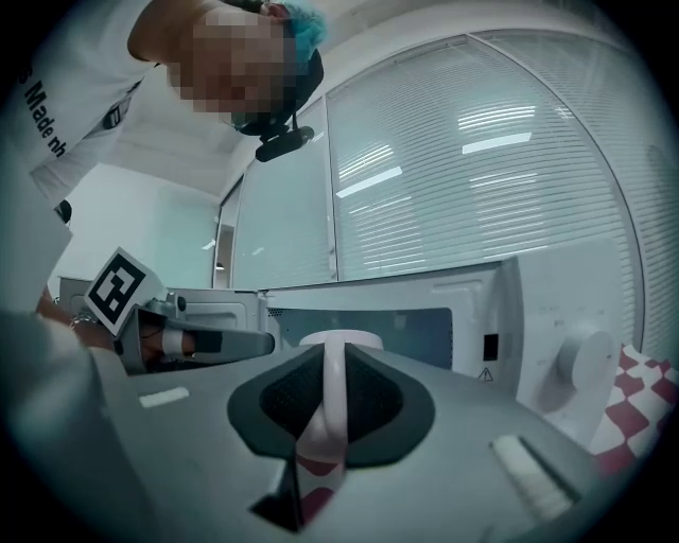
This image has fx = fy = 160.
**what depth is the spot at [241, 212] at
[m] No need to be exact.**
1.5 metres

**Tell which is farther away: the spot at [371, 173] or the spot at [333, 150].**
the spot at [333, 150]

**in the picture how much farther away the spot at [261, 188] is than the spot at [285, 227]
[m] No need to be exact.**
0.3 metres

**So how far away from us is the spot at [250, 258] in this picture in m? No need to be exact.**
1.2 metres

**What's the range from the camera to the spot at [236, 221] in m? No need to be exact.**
1.6 metres

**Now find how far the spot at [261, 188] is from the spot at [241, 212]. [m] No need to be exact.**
0.4 metres

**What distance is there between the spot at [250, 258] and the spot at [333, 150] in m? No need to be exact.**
1.0 metres

